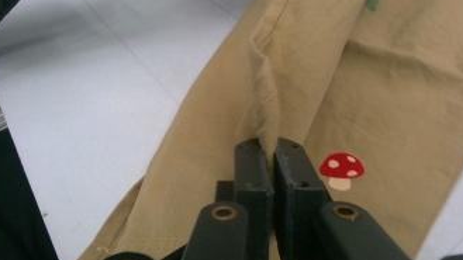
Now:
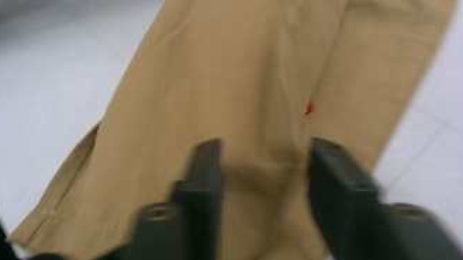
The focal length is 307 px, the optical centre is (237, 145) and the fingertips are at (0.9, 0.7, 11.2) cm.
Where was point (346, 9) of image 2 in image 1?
[398, 68]
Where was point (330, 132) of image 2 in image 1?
[380, 199]
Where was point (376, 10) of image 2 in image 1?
[427, 73]
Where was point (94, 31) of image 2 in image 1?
[149, 67]
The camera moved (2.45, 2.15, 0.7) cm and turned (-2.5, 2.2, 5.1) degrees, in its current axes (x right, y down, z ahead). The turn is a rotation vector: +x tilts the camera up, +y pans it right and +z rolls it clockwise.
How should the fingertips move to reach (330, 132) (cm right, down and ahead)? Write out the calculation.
Same point in image 1: (380, 199)
Lens distortion: small
Without the rotation = (380, 199) rotated by (2.5, -2.2, -5.1) degrees = (369, 172)
Shift in y = 172 − 132 = 40 px
Pixels from centre = 172 − 145 = 27 px
Depth = (focal length × move down − pixels from centre × move ahead) / shift = (307 × 2.15 − 27 × 0.7) / 40 = (660.05 − 18.9) / 40 = 641.15 / 40 = 16.0 cm
Right of the camera = (x − centre x) × depth / focal length = (330 − 237) × 16.0 / 307 = 4.8 cm
Down from the camera = (y − centre y) × depth / focal length = (132 − 145) × 16.0 / 307 = -0.7 cm
From the fingertips = (right, down, depth) − fingertips = (4.8, -0.7, 16.0) − (0.9, 0.7, 11.2) = (3.9, -1.4, 4.8) cm
Between the fingers? no
